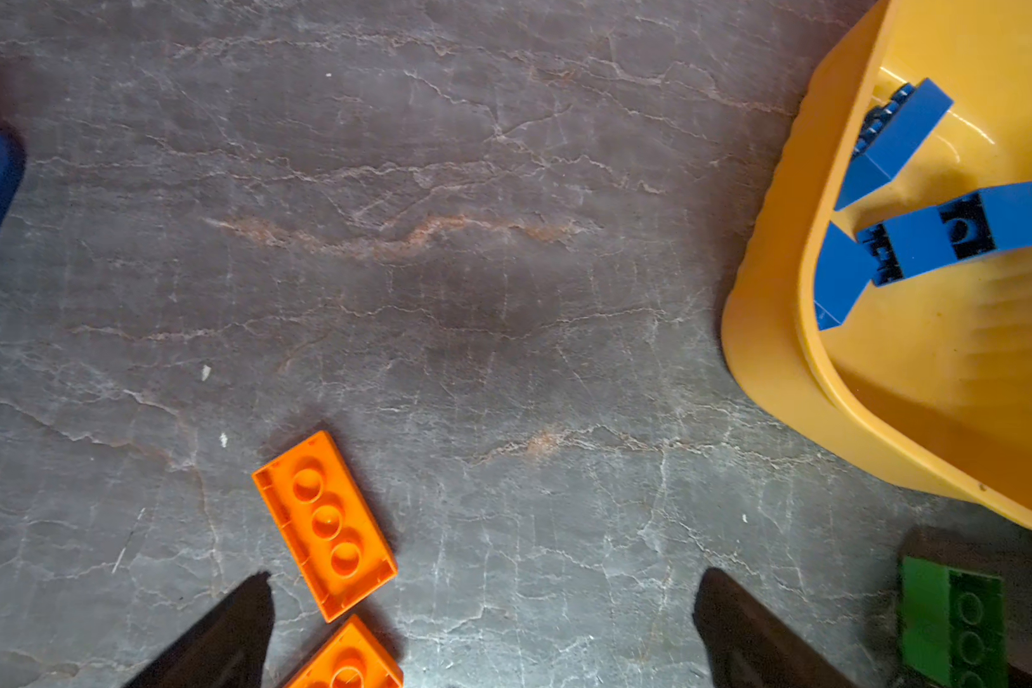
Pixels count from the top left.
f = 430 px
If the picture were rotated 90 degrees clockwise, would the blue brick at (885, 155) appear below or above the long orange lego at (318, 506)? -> Below.
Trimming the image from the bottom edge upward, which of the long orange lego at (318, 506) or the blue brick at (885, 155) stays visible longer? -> The blue brick.
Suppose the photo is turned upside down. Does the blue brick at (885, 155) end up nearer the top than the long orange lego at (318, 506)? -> No.
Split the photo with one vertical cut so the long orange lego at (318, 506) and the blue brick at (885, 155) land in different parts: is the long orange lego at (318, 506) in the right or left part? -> Left.
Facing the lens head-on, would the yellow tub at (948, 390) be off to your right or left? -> Left.
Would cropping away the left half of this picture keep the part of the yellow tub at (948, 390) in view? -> Yes.
